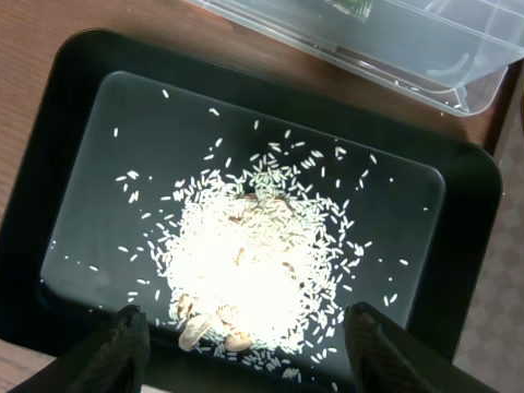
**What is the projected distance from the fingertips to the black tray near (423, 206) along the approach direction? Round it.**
The along-axis distance from the fingertips to the black tray works out to 14 cm.

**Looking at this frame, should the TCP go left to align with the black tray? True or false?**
false

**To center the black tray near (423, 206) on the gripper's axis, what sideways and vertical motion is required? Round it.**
In the gripper frame, pointing the fingers straight at the black tray near (423, 206) calls for a shift of 12 cm to the right and 4 cm down.

